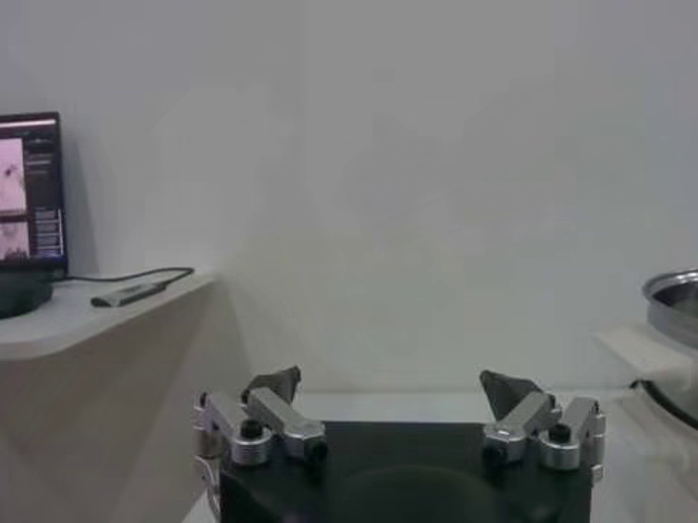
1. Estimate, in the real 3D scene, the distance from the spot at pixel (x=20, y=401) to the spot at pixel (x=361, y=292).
Roughly 62.6 centimeters.
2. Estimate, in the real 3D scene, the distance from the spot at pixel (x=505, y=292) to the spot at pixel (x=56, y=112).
Roughly 73.8 centimeters.
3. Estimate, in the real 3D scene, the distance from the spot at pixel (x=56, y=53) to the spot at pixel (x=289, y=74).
Roughly 37.5 centimeters.
